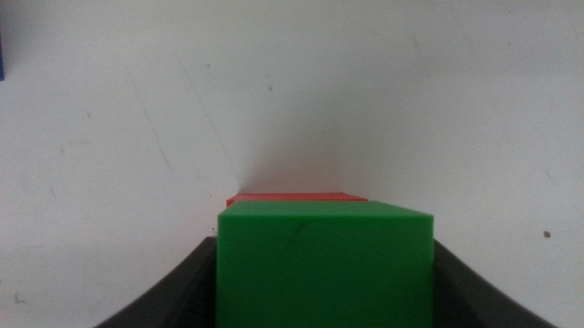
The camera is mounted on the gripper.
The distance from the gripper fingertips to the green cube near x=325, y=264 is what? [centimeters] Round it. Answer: About 2 centimetres
